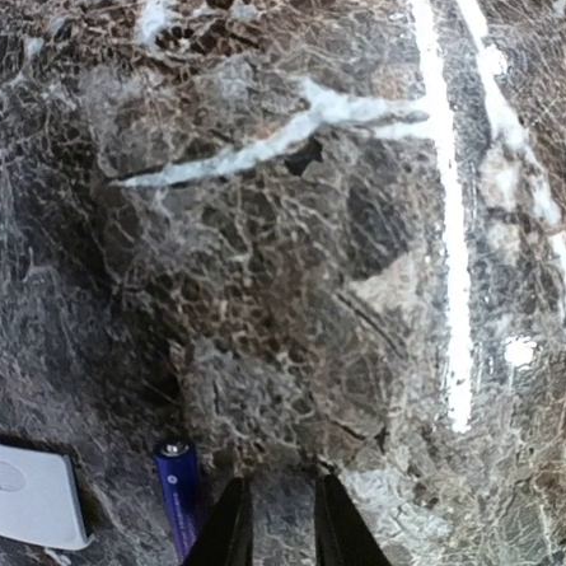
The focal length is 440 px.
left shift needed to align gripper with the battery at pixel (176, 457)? Yes.
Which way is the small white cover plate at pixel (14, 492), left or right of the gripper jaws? From what I can see, left.
